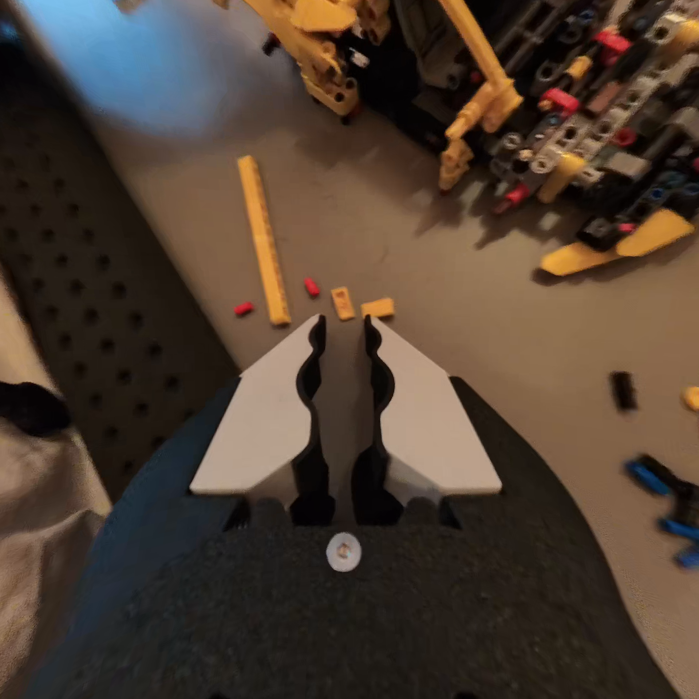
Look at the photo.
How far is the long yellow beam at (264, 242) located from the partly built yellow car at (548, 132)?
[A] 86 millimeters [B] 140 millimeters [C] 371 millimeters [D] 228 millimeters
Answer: B
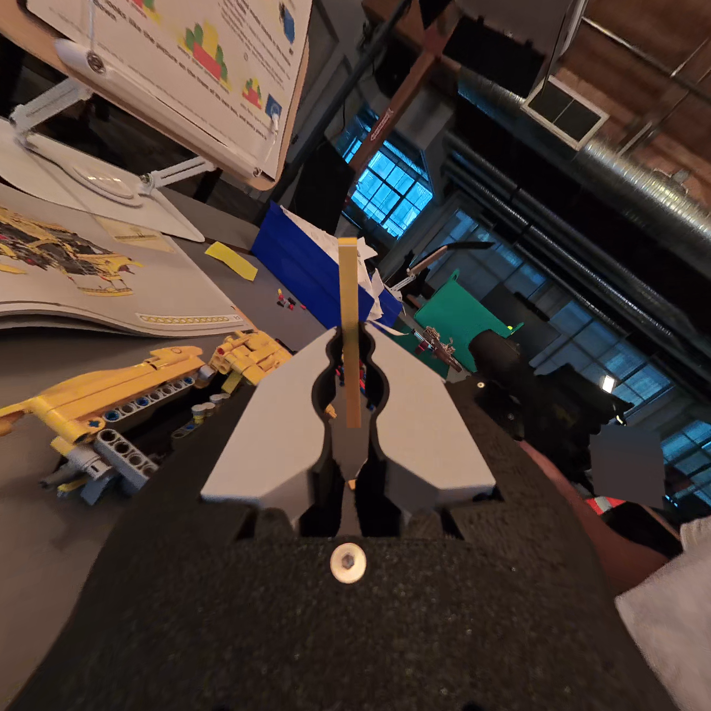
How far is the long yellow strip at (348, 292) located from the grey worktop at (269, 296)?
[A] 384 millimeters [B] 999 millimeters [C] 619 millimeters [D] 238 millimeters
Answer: A
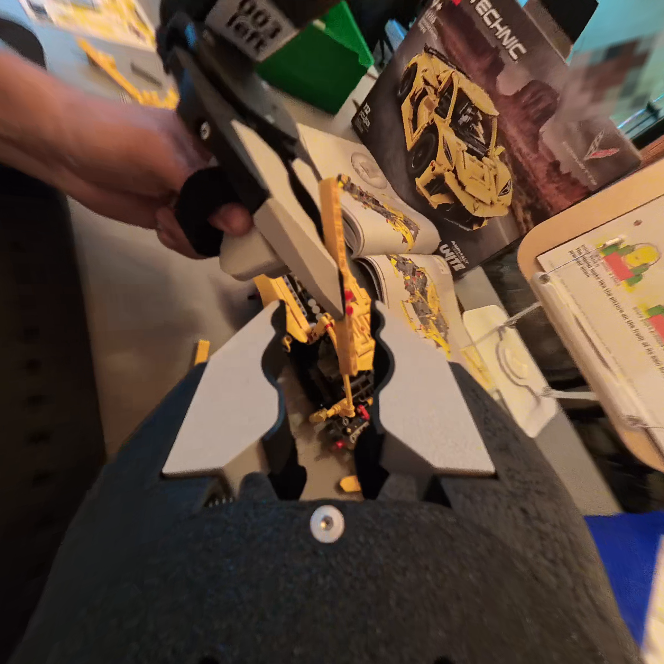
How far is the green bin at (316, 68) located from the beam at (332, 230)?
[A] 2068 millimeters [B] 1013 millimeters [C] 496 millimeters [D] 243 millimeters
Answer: C
